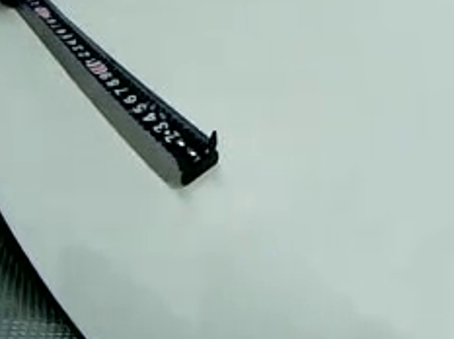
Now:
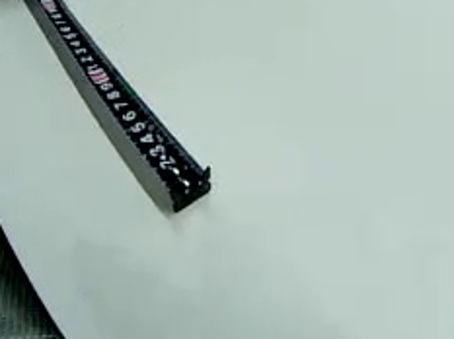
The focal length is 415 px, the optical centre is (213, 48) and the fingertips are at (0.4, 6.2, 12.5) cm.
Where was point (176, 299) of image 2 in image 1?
[189, 269]
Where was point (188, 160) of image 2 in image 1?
[193, 131]
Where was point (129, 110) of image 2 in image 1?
[130, 94]
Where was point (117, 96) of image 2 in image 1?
[117, 83]
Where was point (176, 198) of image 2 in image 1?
[184, 168]
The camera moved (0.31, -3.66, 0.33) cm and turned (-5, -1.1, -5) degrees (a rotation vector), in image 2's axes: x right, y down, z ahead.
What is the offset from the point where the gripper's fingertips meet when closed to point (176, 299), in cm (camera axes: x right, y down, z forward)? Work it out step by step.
Match in image 1: (189, 269)
Lens distortion: too large to triangulate
Depth by eye ≈ 17.5 cm
Right of the camera ≈ -1.8 cm
Down from the camera ≈ 12.2 cm
Offset = (right, down, depth) − fingertips = (-1.8, 12.2, 17.5) − (0.4, 6.2, 12.5) = (-2.2, 6.0, 5.0) cm
Would the fingertips close on that exact spot? no
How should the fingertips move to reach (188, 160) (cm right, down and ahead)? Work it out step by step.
Match in image 1: (193, 131)
Lens distortion: small
Without the rotation = (193, 131) rotated by (5, 1.1, 5) degrees = (196, 92)
Disparity in y = 92 − 160 = -68 px
Pixels from centre = 92 − 48 = 44 px
Depth = (focal length × move down − pixels from centre × move ahead) / disparity = (415 × (-3.66) − 44 × 0.33) / (-68) = (-1518.9 − 14.52) / (-68) = -1533.42 / (-68) = 22.6 cm
Right of the camera = (x − centre x) × depth / focal length = (188 − 213) × 22.6 / 415 = -1.4 cm
Down from the camera = (y − centre y) × depth / focal length = (160 − 48) × 22.6 / 415 = 6.1 cm
Offset = (right, down, depth) − fingertips = (-1.4, 6.1, 22.6) − (0.4, 6.2, 12.5) = (-1.8, -0.1, 10.1) cm
Would the fingertips close on that exact spot? no
